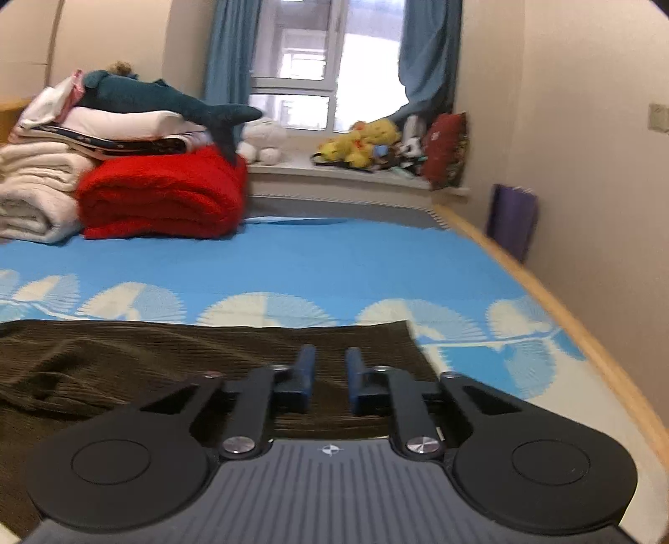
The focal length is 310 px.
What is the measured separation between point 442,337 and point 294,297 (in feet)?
1.063

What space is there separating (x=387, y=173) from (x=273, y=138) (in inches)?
22.69

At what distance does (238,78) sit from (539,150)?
5.812 ft

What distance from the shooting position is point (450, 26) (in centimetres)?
133.9

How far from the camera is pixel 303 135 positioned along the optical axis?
2.095m

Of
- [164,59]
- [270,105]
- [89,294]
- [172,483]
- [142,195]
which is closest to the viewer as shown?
[172,483]

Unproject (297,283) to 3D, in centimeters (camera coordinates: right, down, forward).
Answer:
(-8.1, 0.1, 73.2)

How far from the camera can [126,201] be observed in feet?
2.609

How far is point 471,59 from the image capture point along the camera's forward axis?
1.189 metres

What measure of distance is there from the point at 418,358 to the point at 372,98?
2043 mm

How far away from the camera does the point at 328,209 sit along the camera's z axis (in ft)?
4.102

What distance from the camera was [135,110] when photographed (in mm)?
859

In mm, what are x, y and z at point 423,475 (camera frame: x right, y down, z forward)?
(17, 36, 48)

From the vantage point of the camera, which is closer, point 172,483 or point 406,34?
point 172,483

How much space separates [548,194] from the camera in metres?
1.051

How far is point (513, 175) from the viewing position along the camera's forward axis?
4.215 ft

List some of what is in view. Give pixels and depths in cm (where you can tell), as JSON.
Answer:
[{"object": "red blanket", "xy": [167, 196], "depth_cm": 80.5}, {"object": "window", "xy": [309, 62]}, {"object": "pants", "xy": [125, 356], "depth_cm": 42.3}, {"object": "plush shark", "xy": [159, 98], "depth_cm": 87.1}]

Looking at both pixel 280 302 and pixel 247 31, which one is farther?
pixel 247 31
